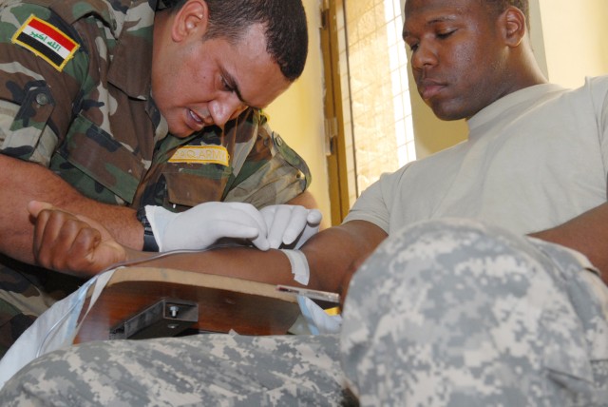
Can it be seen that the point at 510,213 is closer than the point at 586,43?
Yes

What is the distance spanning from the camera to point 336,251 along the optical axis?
1.55 meters

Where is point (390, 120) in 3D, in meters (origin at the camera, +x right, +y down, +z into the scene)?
(0.33, -0.32, 3.16)

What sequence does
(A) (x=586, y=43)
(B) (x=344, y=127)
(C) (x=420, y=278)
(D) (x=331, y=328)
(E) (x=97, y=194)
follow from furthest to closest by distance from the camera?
(B) (x=344, y=127)
(A) (x=586, y=43)
(E) (x=97, y=194)
(D) (x=331, y=328)
(C) (x=420, y=278)

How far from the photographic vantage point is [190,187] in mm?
1956

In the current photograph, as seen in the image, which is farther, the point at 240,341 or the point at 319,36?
the point at 319,36

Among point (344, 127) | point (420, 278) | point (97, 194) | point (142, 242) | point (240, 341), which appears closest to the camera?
point (420, 278)

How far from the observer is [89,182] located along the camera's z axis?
181 centimetres

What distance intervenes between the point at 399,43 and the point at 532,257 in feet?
8.76

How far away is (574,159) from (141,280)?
2.39ft

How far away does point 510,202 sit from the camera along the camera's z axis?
1340 mm

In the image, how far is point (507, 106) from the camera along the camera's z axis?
1.62 m

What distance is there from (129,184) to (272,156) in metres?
0.45

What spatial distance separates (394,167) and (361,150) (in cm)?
22

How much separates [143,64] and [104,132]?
198 mm

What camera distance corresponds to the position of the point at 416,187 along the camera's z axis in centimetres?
161

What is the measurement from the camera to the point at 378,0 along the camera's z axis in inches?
130

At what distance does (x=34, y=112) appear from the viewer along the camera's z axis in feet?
5.32

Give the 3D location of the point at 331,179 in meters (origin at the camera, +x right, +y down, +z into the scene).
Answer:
(0.11, -0.10, 3.38)

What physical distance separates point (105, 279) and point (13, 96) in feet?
2.38

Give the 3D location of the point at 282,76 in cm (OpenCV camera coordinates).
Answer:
(-5, -29, 190)

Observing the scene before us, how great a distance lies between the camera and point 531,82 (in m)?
1.69

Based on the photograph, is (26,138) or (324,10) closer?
(26,138)
